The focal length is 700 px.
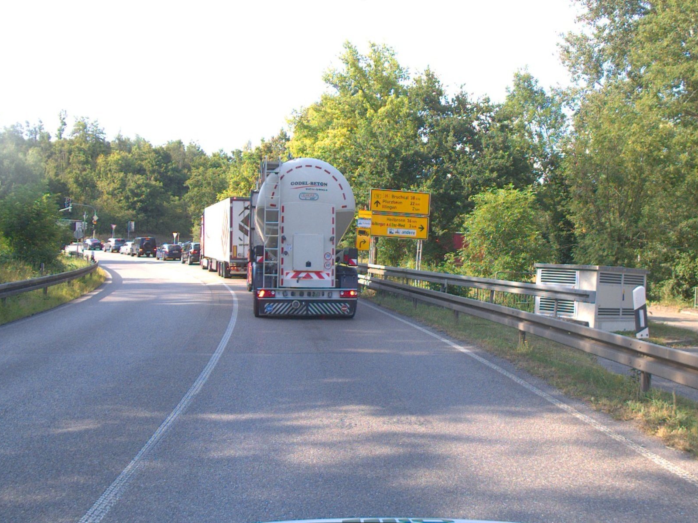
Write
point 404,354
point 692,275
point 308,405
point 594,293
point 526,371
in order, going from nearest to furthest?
point 308,405, point 526,371, point 404,354, point 594,293, point 692,275

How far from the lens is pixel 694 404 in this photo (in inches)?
312

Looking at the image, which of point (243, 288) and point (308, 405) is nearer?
point (308, 405)

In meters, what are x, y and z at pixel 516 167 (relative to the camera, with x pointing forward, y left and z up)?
(41.88, -10.03, 5.37)

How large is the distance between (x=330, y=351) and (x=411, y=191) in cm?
2089

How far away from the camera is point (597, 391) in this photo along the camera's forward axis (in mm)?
7886

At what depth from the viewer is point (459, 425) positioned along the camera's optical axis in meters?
6.62

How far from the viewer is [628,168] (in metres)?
21.6

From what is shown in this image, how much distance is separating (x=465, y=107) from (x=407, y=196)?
13073 mm

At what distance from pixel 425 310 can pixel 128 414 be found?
524 inches

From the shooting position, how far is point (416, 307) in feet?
63.7

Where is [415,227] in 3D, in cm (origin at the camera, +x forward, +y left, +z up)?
(3175, -300, 147)

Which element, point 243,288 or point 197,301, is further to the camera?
point 243,288

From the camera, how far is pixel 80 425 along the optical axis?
638 cm

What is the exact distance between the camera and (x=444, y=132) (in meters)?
39.8

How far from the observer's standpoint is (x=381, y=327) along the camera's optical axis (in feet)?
50.7

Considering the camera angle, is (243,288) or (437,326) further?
(243,288)

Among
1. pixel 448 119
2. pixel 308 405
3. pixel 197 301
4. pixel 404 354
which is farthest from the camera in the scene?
pixel 448 119

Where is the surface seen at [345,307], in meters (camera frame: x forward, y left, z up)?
(16.83, 0.08, -1.04)

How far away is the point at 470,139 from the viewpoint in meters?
41.2

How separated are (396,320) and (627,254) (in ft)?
31.2

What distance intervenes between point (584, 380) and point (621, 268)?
12.6 metres

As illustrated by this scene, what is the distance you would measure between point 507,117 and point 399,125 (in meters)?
7.59
